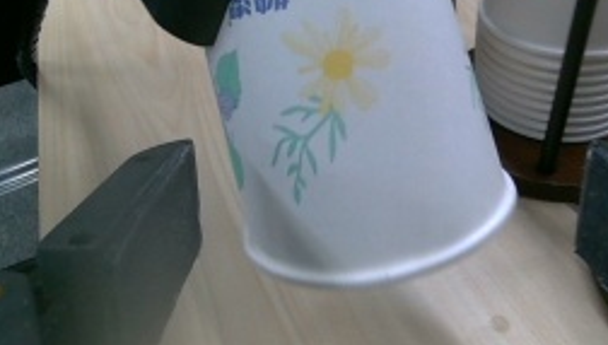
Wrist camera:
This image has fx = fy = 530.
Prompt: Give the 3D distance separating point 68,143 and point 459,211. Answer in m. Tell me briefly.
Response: The distance of point 68,143 from point 459,211 is about 0.245 m.

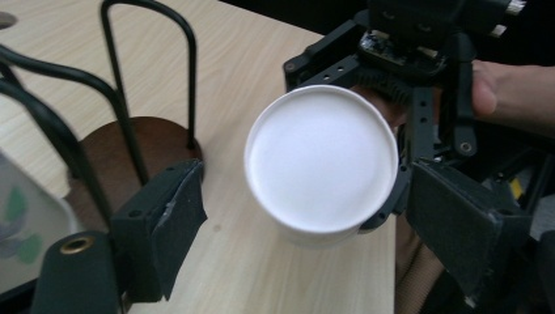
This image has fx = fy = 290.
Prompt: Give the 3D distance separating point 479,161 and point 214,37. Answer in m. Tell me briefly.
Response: The distance of point 479,161 from point 214,37 is about 0.418 m.

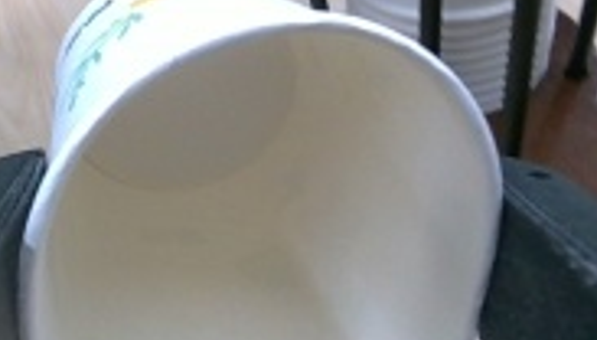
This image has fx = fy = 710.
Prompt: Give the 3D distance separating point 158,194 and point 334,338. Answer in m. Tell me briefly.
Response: The distance of point 158,194 from point 334,338 is about 0.059 m.

